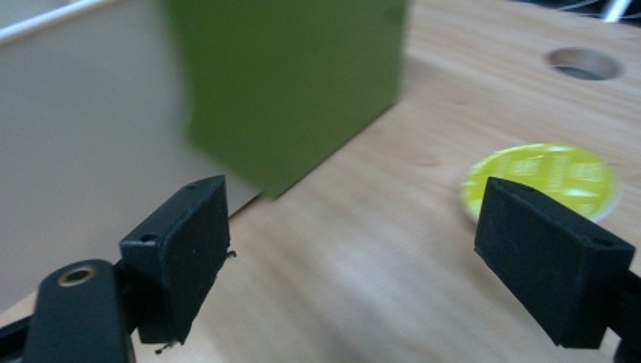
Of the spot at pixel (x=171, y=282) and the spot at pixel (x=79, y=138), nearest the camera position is the spot at pixel (x=171, y=282).
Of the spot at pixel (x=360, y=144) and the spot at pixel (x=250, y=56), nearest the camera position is the spot at pixel (x=250, y=56).
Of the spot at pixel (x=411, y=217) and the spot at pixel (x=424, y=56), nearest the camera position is the spot at pixel (x=411, y=217).
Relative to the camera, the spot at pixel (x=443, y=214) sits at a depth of 17 centimeters.
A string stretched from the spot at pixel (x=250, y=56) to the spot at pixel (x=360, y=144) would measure 10 centimeters.
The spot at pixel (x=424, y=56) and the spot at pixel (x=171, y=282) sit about 27 centimeters from each other.
